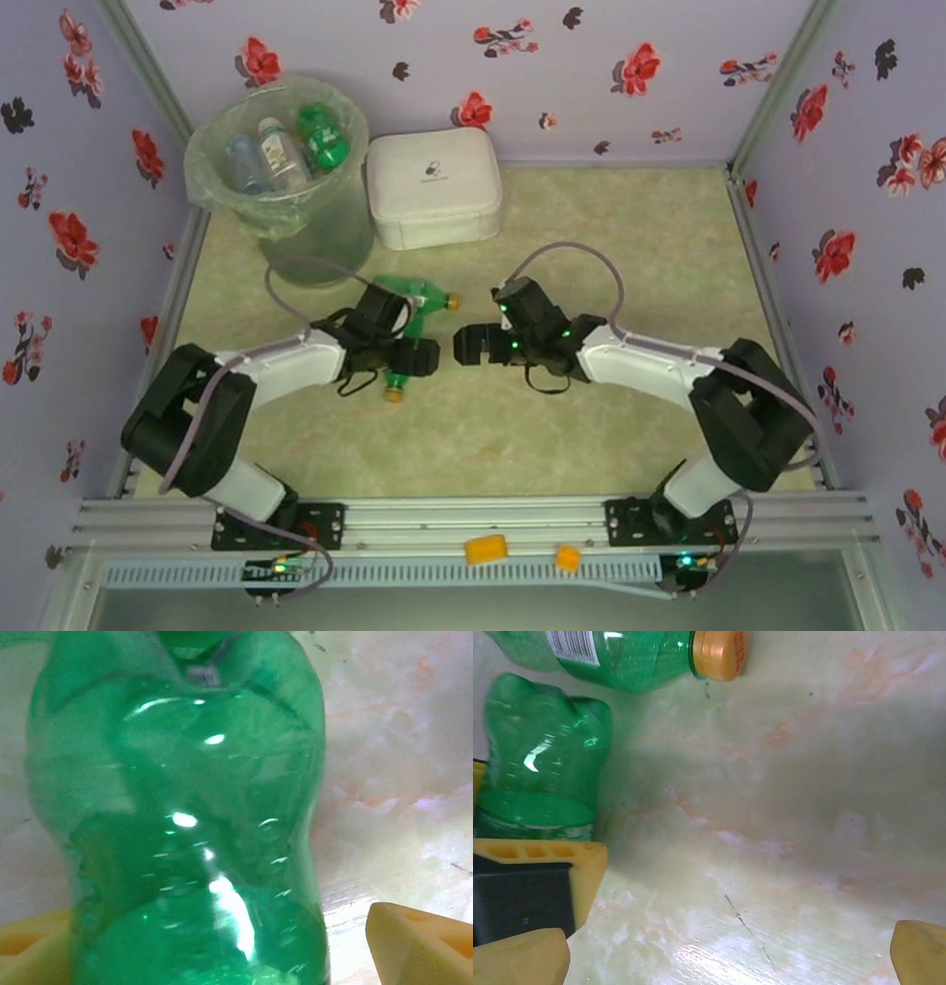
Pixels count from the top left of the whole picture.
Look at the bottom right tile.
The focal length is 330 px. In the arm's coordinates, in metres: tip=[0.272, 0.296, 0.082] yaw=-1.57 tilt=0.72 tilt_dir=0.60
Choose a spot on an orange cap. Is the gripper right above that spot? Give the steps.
Orange cap: pixel (719, 646)
Where the gripper would land: (792, 908)
Error right in the image ≈ -0.017 m
Error up in the image ≈ 0.119 m
Image right, in the arm's axes = (cos(yaw), sin(yaw)) = (cos(-1.57), sin(-1.57)) = (0.001, -1.000)
Image up, in the arm's axes = (-sin(yaw), cos(yaw)) = (1.000, 0.001)
Move = error right × image right + error up × image up = -0.017 × (0.001, -1.000) + 0.119 × (1.000, 0.001) = (0.119, 0.017) m
Target = tip + move = (0.272, 0.296) + (0.119, 0.017) = (0.391, 0.313) m
Length of the move = √(0.119² + 0.017²) = 0.120 m
Lined up (within 0.02 m)? 0.120 ≥ 0.02, so no
